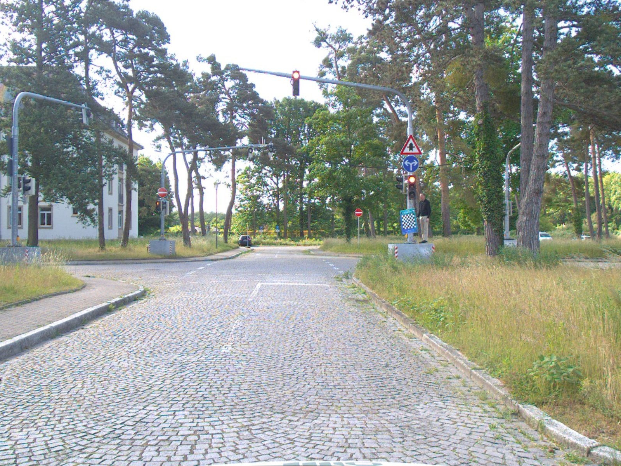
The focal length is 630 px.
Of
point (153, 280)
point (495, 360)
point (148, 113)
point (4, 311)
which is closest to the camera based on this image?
point (495, 360)

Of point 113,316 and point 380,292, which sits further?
point 380,292

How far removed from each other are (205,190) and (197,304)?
47.8 m

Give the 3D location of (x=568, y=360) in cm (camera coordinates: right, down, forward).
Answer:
(248, 117, 608)

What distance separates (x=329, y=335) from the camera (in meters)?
9.84

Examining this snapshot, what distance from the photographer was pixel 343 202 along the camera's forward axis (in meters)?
53.1

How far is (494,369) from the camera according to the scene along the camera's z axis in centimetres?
722

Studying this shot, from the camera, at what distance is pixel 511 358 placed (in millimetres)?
6733

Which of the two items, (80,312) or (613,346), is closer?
(613,346)

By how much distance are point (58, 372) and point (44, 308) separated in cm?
562

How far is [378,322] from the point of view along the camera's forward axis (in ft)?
38.3

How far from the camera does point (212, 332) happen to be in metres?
9.72

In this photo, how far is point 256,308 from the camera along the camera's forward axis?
511 inches

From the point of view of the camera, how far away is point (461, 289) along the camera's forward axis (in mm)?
10789

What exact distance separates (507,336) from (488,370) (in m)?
0.70

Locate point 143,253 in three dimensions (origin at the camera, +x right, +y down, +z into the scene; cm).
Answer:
(-1166, 137, 4349)

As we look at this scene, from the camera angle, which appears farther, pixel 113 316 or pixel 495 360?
pixel 113 316

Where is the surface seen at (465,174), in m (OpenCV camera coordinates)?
(11.19, -4.02, 45.59)

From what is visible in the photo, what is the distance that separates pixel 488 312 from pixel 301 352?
2698 mm

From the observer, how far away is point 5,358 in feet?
27.6

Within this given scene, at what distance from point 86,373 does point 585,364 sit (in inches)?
213

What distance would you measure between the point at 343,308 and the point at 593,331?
7181 millimetres

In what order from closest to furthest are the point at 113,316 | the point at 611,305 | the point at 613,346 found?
the point at 613,346 → the point at 611,305 → the point at 113,316
